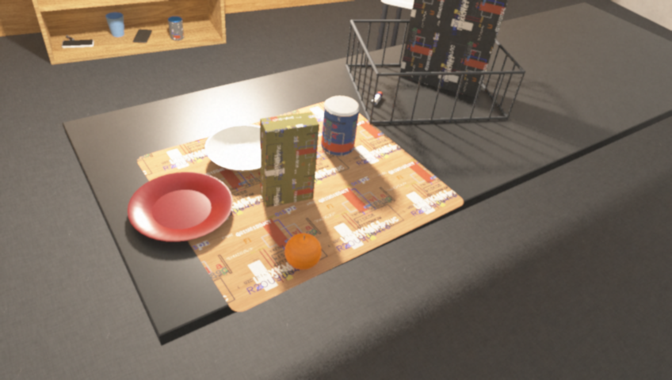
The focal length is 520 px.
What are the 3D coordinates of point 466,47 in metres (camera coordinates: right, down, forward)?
(0.323, -0.355, 1.291)

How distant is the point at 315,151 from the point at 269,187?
4.23 inches

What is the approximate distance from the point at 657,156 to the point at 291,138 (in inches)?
86.84

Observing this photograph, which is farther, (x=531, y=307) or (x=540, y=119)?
(x=531, y=307)

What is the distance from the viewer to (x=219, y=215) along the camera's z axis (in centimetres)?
94.0

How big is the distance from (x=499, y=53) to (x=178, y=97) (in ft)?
3.13

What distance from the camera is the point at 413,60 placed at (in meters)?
1.36

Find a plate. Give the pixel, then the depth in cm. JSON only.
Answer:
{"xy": [180, 206], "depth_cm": 96.2}

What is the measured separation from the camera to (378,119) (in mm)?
1247

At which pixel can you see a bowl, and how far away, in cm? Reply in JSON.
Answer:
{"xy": [235, 147], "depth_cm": 110.8}

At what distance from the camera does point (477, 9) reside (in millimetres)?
1227

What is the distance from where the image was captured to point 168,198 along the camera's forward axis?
3.197ft

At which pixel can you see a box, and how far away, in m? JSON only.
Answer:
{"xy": [288, 157], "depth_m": 0.923}

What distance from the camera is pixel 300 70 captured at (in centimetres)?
139.1

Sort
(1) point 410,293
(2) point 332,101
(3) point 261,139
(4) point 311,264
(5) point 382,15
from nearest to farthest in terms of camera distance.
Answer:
(4) point 311,264
(3) point 261,139
(2) point 332,101
(1) point 410,293
(5) point 382,15

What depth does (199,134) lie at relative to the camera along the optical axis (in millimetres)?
1139

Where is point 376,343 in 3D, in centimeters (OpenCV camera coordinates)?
(11.9, 45.9, 155.0)

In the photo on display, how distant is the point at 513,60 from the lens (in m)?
1.25

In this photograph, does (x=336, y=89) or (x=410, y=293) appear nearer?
(x=336, y=89)

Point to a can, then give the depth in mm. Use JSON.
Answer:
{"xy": [339, 125], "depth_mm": 1066}

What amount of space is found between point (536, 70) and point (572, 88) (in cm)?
11.8
